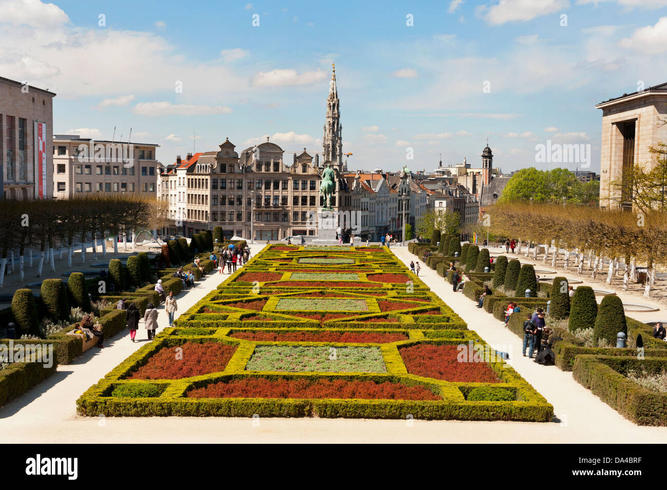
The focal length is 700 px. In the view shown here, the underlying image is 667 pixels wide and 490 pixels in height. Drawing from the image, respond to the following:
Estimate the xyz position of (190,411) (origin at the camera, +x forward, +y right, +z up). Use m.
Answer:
(19.80, -4.06, -4.71)

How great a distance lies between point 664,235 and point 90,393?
37612 mm

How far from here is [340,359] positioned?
25.9m

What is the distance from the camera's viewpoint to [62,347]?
1021 inches

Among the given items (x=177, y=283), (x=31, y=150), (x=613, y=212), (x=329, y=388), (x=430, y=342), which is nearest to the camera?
(x=329, y=388)

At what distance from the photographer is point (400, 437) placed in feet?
60.0

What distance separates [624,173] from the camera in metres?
71.8

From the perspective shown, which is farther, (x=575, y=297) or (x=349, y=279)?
(x=349, y=279)

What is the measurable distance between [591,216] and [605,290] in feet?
39.7

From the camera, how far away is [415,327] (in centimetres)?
3159

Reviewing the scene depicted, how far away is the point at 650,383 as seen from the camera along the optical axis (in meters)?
22.5

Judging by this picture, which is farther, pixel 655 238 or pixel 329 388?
pixel 655 238

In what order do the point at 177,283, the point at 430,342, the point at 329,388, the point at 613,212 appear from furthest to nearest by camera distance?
the point at 613,212 → the point at 177,283 → the point at 430,342 → the point at 329,388

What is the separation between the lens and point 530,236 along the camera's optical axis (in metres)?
70.3

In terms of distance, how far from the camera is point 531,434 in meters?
18.8

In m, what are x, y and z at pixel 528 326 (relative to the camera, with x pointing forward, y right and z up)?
(28.47, 7.93, -3.32)

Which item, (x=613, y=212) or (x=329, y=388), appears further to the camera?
(x=613, y=212)

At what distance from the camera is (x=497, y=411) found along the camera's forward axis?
19984 mm

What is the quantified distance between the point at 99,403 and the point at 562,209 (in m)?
58.2

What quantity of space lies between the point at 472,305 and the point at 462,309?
191 cm

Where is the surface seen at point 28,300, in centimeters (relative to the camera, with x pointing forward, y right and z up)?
(2809, -1227, -225)

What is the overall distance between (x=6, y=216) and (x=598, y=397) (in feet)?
130

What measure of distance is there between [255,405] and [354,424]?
2877 millimetres
